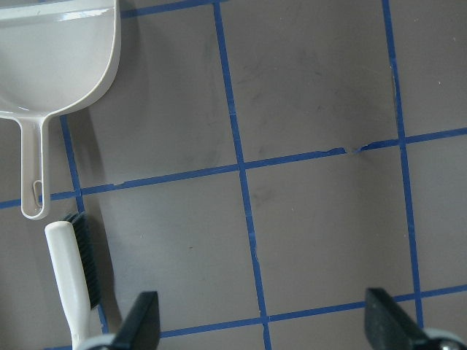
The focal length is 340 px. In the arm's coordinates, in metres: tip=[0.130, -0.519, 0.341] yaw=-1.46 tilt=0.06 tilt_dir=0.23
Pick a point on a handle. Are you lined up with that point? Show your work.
Handle: at (34, 127)
Spot straight below the gripper: (245, 205)
Offset right in the image ≈ -0.275 m
Offset up in the image ≈ 0.114 m
Image right, in the arm's axes = (cos(yaw), sin(yaw)) = (cos(-1.46), sin(-1.46)) = (0.111, -0.994)
Image up, in the arm's axes = (-sin(yaw), cos(yaw)) = (0.994, 0.111)
Move = offset right * image right + offset up * image up = -0.275 * (0.111, -0.994) + 0.114 * (0.994, 0.111) = (0.083, 0.286) m
New position = tip + move = (0.130, -0.519) + (0.083, 0.286) = (0.213, -0.233) m
Length of the move = sqrt(0.083^2 + 0.286^2) = 0.298 m
Lined up (within 0.02 m)? 0.298 >= 0.02, so no
